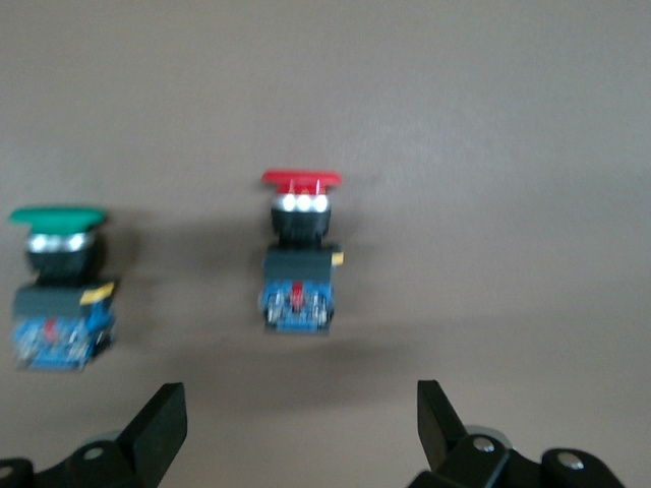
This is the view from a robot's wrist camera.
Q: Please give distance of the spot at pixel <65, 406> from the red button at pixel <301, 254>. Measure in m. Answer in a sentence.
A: Going straight from the spot at pixel <65, 406> to the red button at pixel <301, 254> covers 0.172 metres.
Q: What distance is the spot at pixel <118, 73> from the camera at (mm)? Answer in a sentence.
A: The distance between the lens and the spot at pixel <118, 73> is 206 millimetres.
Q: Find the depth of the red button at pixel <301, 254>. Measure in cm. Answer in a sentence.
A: The depth of the red button at pixel <301, 254> is 19.6 centimetres.
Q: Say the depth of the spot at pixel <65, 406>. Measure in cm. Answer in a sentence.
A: Along the camera's viewing axis, the spot at pixel <65, 406> is 23.0 centimetres out.
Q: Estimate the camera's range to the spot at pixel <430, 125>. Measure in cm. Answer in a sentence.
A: The distance from the camera to the spot at pixel <430, 125> is 21.0 centimetres.
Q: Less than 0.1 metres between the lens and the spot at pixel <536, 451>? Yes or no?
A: no
